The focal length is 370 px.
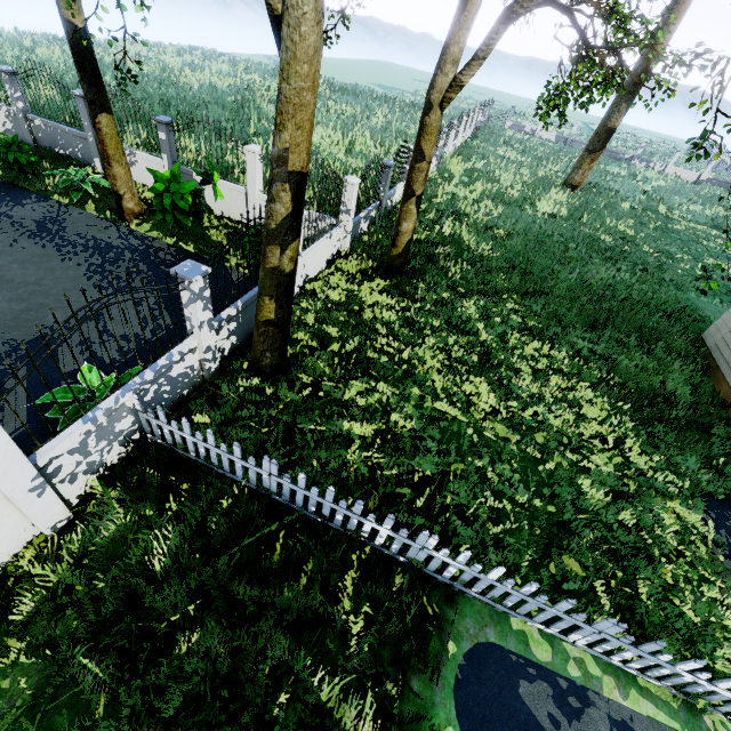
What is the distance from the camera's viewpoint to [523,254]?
1357 cm

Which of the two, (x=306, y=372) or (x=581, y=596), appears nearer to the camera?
(x=581, y=596)

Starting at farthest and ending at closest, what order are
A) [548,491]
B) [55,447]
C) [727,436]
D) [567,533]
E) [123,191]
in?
[123,191], [727,436], [548,491], [567,533], [55,447]

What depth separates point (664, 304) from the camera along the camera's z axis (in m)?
13.4

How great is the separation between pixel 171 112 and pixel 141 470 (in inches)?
719

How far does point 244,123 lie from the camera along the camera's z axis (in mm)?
19766

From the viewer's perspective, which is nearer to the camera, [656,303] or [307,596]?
[307,596]

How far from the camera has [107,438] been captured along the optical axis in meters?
5.54

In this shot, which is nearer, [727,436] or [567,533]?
[567,533]

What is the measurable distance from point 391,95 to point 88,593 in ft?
154

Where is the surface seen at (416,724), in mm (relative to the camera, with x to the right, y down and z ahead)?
(601, 4250, 4324)

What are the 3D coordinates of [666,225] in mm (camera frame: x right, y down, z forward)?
(18579, -8637, 22562)

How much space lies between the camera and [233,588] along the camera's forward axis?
15.7 feet

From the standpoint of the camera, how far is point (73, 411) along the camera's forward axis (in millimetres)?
5793

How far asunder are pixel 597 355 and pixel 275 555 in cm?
922

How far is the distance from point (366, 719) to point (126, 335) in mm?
8079

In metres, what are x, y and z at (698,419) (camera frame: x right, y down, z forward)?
(7.69, 1.25, 8.44)

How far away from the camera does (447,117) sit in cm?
3584

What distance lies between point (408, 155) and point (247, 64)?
3499 cm

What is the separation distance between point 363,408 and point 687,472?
22.5 ft

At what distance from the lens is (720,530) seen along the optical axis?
6.84 m

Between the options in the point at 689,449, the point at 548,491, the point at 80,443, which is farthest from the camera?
the point at 689,449

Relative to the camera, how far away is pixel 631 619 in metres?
5.48
